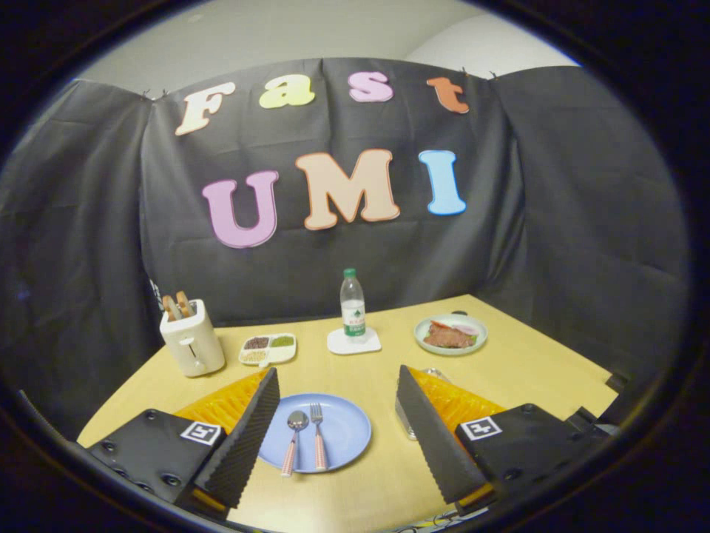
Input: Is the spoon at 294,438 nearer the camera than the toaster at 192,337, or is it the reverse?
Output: The spoon is in front.
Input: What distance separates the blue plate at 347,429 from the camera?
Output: 314 millimeters, roughly.
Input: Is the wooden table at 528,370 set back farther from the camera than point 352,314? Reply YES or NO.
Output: NO
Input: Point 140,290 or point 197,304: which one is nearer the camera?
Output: Point 197,304 is closest.
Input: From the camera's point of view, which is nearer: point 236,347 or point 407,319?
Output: Closer: point 236,347
